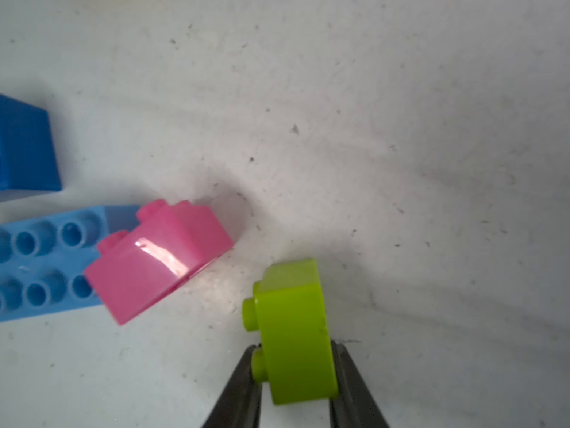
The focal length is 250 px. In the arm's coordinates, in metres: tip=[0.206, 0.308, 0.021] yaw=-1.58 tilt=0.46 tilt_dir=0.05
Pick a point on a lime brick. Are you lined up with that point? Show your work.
Lime brick: at (293, 325)
Where the gripper would land: (298, 358)
Error right in the image ≈ -0.001 m
Error up in the image ≈ 0.022 m
Image right, in the arm's axes = (cos(yaw), sin(yaw)) = (cos(-1.58), sin(-1.58)) = (-0.009, -1.000)
Image up, in the arm's axes = (-sin(yaw), cos(yaw)) = (1.000, -0.009)
Move = error right × image right + error up × image up = -0.001 × (-0.009, -1.000) + 0.022 × (1.000, -0.009) = (0.022, 0.001) m
New position = tip + move = (0.206, 0.308) + (0.022, 0.001) = (0.228, 0.309) m
Length of the move = √(0.022² + 0.001²) = 0.022 m
Lined up (within 0.02 m)? 0.022 ≥ 0.02, so no
